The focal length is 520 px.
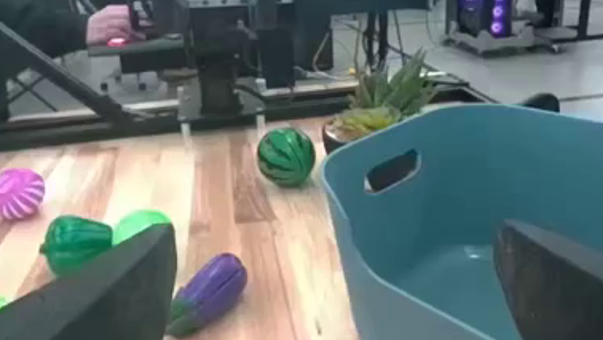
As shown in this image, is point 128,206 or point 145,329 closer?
point 145,329

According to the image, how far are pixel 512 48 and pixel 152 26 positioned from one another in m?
4.724

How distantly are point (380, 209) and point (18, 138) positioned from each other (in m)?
0.588

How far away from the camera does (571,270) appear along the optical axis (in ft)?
0.272

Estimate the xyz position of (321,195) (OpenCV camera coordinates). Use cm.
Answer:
(2.0, 2.6, 53.6)

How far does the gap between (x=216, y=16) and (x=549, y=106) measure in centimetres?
42.8

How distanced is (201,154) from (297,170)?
0.177 m

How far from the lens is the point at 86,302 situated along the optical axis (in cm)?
7.0

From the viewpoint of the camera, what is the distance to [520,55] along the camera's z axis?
14.967 feet

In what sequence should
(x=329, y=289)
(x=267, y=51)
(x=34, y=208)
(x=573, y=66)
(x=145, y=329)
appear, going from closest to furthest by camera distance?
(x=145, y=329)
(x=329, y=289)
(x=34, y=208)
(x=267, y=51)
(x=573, y=66)

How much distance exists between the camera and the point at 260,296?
390 mm

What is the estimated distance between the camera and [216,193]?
555 millimetres

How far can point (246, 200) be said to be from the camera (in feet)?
1.754

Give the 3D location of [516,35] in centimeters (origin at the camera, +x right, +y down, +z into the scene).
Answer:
(196.3, -123.1, 475.1)

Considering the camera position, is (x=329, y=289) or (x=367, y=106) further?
(x=367, y=106)

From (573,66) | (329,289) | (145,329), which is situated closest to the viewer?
(145,329)

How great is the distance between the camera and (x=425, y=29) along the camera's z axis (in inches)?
217.17

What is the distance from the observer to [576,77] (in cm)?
388.0

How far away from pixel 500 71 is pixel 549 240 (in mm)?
4447

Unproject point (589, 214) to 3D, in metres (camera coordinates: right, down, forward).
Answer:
(0.196, 0.030, 0.358)

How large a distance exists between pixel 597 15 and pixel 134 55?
219.70 inches

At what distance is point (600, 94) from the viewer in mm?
3518
